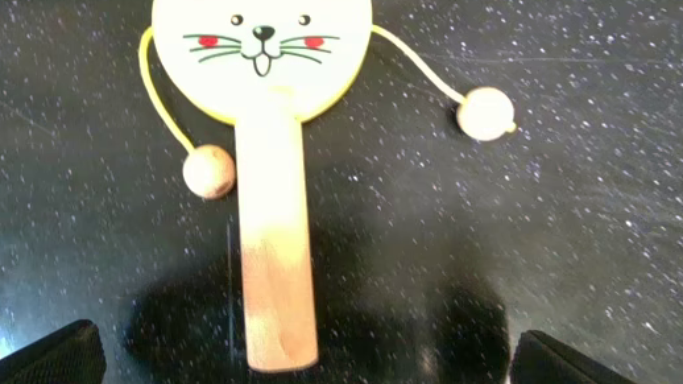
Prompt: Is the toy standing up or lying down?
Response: It is lying flat on the dark surface.

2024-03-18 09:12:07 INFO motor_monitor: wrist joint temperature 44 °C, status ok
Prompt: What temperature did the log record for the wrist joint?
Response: 44 °C

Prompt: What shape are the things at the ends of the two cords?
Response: Round, like little balls

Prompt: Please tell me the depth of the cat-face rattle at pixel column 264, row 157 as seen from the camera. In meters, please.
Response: 0.083 meters

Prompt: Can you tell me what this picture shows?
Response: A wooden toy with a smiling whiskered animal face, a plain handle and two corded beads lies on a dark speckled surface, with dark gripper tips at the bottom corners.

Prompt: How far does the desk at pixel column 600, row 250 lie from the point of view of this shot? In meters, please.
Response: 0.107 meters

